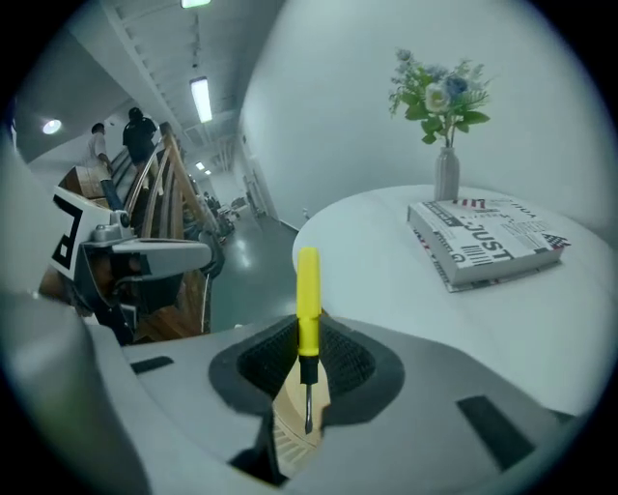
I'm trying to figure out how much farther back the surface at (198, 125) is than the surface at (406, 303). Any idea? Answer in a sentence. In this image, the surface at (198, 125) is behind the surface at (406, 303) by roughly 2.06 metres.
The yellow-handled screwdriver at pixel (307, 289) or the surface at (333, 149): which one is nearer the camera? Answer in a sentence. For the yellow-handled screwdriver at pixel (307, 289) versus the surface at (333, 149), closer to the camera is the yellow-handled screwdriver at pixel (307, 289).
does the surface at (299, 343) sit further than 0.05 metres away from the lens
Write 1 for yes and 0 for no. 1
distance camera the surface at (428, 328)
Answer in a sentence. Seen from the camera, the surface at (428, 328) lies at a depth of 0.10 metres.
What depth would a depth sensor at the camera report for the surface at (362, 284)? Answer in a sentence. In camera coordinates, the surface at (362, 284) has a depth of 0.17 metres.
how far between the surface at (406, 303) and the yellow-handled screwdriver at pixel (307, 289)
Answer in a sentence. The surface at (406, 303) and the yellow-handled screwdriver at pixel (307, 289) are 0.10 metres apart.
